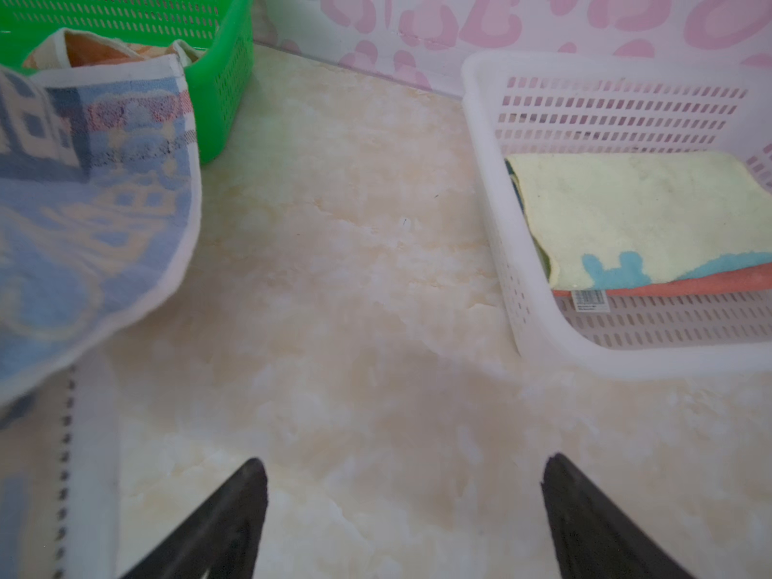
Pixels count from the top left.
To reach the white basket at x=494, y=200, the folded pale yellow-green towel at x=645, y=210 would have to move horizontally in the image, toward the left.
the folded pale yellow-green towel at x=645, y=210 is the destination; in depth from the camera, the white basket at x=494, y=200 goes farther
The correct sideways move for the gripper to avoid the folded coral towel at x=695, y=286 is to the left.
